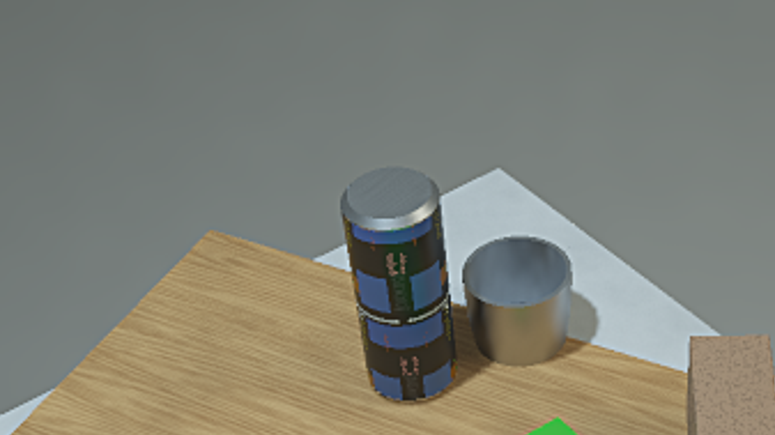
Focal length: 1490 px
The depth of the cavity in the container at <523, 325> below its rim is 0.046 m.
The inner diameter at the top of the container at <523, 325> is 0.057 m.
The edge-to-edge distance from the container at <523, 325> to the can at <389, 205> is 0.012 m.
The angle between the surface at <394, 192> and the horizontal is 0°.
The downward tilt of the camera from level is 38°.
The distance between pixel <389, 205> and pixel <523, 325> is 0.118 m.
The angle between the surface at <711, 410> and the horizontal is 0°.
